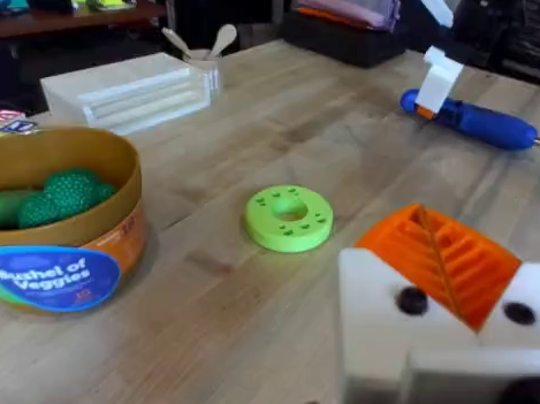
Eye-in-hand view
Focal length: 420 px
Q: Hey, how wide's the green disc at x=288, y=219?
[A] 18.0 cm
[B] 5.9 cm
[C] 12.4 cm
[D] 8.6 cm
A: [D] 8.6 cm
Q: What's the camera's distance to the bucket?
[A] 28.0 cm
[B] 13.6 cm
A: [A] 28.0 cm
